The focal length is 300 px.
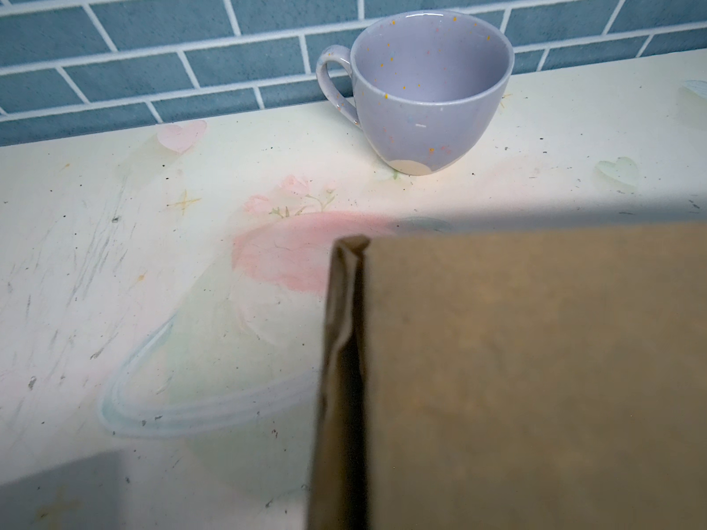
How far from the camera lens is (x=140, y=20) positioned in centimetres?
31.0

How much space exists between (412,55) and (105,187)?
1.024ft

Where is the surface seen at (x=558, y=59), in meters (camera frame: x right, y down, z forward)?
(0.251, -0.232, 0.375)

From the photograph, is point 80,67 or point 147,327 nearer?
point 147,327

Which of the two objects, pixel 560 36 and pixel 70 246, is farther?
pixel 560 36

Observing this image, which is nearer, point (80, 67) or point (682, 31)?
point (80, 67)

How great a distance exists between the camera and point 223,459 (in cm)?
17.2

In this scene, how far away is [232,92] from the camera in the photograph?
0.370 m

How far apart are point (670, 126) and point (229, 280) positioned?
0.429 meters

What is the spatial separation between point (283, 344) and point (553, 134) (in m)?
0.312

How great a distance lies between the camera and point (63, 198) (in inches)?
11.86

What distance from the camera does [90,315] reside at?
0.761 feet

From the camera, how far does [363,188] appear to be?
0.276 m

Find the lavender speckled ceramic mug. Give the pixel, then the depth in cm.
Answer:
(427,91), 29.1 cm

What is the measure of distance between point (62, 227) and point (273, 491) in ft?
0.961

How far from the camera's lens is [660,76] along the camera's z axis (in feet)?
1.077

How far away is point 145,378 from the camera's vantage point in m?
0.203

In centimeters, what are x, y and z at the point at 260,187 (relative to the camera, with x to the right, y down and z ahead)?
(-8.7, -6.6, 28.7)
